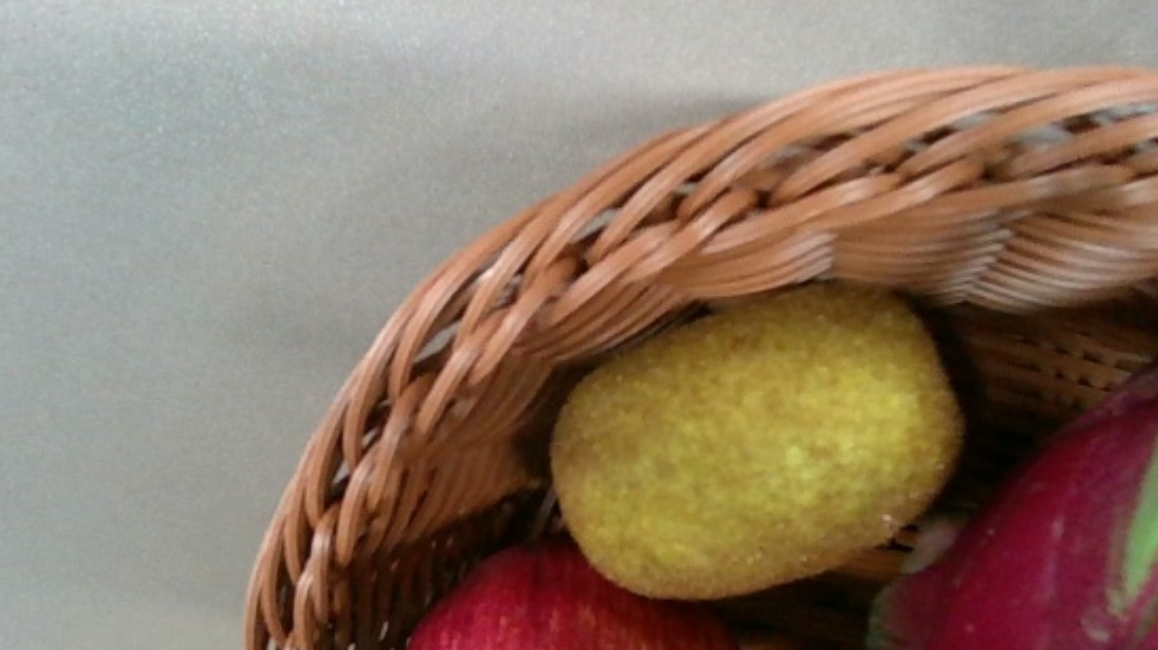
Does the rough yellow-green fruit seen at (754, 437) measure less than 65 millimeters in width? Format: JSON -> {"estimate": true}
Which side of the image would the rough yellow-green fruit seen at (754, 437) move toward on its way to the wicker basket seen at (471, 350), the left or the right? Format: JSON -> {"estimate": "left"}
